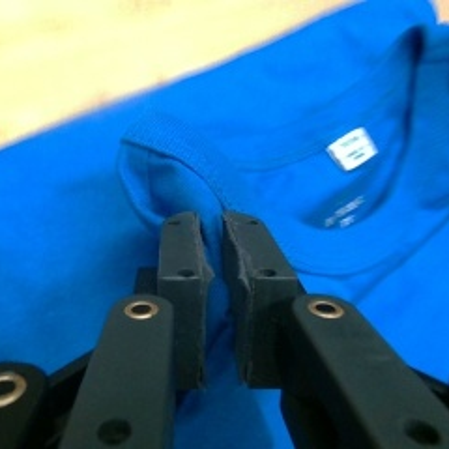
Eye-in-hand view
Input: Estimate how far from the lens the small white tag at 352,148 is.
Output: 18.5 centimeters
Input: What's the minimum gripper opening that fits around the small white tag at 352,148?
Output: 1.5 centimeters
